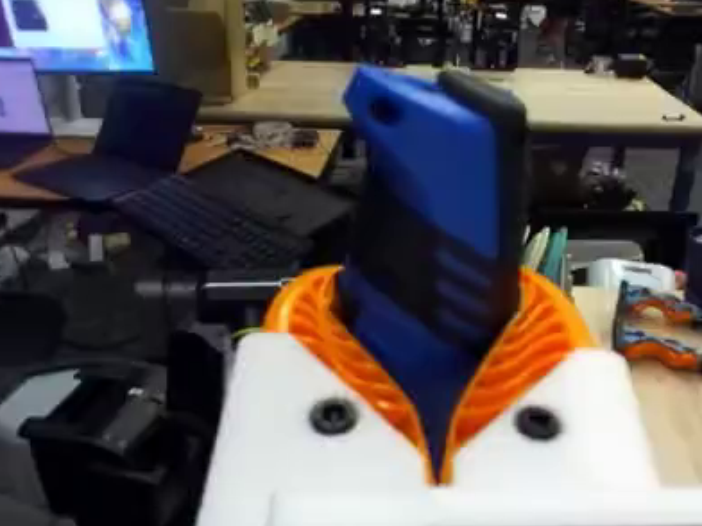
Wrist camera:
Input: At what distance from the camera does the point at <154, 498> appear?
Output: approx. 1.2 ft
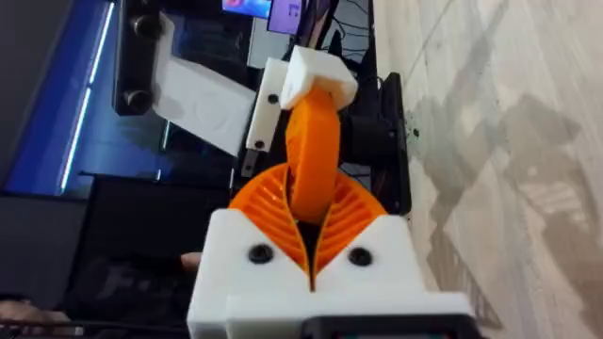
Input: At what distance from the camera does the point at <455, 241> appear?
Output: approx. 1.0 ft
